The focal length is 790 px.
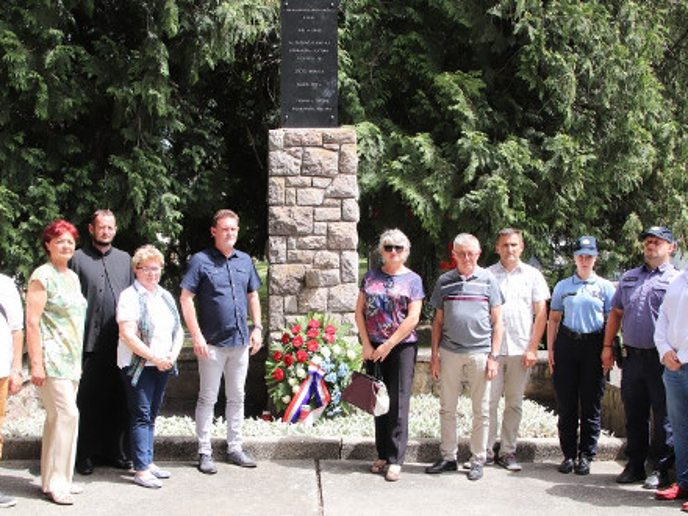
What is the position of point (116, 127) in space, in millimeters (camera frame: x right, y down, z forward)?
(-2488, -1428, 8687)

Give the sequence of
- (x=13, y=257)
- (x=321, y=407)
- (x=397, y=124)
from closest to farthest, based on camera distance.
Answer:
(x=321, y=407)
(x=13, y=257)
(x=397, y=124)

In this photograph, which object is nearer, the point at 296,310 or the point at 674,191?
the point at 296,310

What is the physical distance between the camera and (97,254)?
5093 millimetres

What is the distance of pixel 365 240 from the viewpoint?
34.0 feet

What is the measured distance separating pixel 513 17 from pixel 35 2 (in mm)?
5256

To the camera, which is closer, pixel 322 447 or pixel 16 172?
pixel 322 447

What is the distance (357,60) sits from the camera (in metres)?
9.69

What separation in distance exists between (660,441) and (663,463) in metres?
0.13

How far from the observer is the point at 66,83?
27.3ft

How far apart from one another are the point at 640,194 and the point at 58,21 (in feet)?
24.4

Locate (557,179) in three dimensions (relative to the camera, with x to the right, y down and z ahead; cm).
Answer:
(253, -94, 935)

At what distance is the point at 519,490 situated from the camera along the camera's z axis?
15.7ft

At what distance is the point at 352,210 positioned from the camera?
266 inches

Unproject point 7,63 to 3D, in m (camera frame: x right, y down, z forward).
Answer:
(-3.37, -1.95, 7.95)

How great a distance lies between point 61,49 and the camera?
802 cm

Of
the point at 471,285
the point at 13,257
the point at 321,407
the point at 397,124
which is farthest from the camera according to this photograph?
the point at 397,124

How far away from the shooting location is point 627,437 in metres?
4.96

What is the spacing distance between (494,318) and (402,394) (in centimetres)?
76

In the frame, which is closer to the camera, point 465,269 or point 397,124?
point 465,269

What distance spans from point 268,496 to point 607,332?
2.32m

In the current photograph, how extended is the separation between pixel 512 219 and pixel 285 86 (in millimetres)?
3512

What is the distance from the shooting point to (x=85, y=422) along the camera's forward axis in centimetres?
508
